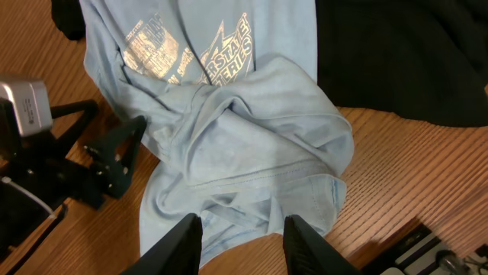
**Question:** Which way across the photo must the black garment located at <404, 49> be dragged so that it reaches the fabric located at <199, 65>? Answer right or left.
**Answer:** Left

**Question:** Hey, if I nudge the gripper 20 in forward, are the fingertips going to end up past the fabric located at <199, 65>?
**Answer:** Yep

